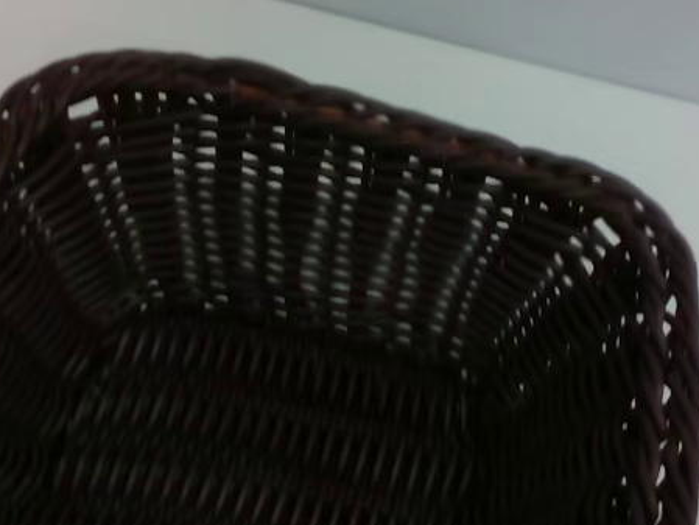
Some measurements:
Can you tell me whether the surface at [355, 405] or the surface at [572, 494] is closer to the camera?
The surface at [572, 494]

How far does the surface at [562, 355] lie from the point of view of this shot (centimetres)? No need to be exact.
Approximately 28 centimeters

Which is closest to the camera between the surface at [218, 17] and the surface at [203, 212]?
The surface at [203, 212]

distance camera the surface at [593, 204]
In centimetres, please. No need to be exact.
Approximately 27 centimeters

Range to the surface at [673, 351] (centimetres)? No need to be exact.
Approximately 24 centimeters

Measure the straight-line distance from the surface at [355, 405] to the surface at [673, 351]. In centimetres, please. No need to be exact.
Approximately 12 centimeters

